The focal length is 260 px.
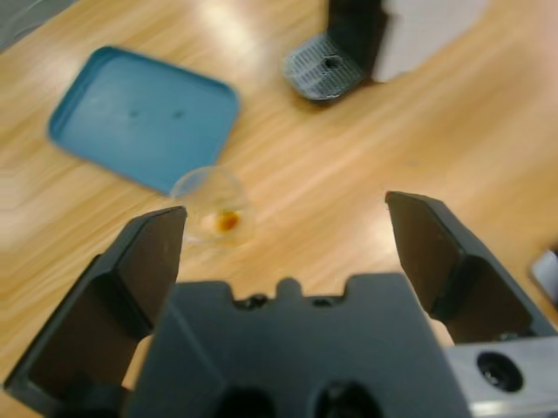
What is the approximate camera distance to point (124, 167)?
0.336m

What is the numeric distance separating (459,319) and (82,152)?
0.435 meters

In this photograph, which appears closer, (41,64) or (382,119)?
(382,119)

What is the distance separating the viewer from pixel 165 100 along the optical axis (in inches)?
13.83

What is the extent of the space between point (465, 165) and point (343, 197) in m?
0.153

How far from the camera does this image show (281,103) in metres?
0.344

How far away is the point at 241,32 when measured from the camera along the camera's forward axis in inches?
14.48

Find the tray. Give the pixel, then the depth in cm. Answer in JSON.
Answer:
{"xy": [143, 117], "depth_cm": 34.8}

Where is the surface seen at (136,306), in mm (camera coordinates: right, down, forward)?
(-46, 25, 81)

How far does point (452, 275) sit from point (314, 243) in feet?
0.755

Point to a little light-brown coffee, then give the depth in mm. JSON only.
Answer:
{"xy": [227, 220], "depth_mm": 316}

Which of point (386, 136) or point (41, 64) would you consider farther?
point (41, 64)

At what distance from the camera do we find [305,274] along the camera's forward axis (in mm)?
300

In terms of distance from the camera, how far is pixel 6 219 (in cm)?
33.2

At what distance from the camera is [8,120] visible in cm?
35.9

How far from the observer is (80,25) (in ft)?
1.261

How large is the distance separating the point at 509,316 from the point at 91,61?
0.512 metres

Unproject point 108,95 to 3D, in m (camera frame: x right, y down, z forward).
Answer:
(-0.245, -0.182, 0.357)

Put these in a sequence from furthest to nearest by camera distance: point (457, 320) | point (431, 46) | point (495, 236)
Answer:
point (431, 46), point (495, 236), point (457, 320)

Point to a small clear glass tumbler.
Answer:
[212,212]
